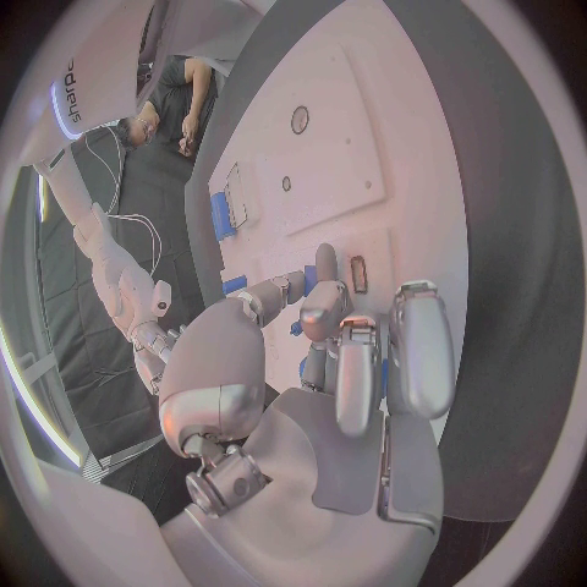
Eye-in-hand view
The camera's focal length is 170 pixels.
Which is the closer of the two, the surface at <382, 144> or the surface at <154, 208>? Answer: The surface at <382, 144>
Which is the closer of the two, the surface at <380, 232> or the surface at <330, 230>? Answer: The surface at <380, 232>
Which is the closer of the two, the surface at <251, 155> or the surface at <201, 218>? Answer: The surface at <251, 155>
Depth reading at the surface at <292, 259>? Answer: About 17.7 cm
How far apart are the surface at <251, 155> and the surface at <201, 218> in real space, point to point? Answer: About 32.7 cm
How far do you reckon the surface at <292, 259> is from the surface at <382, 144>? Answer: About 12.2 cm
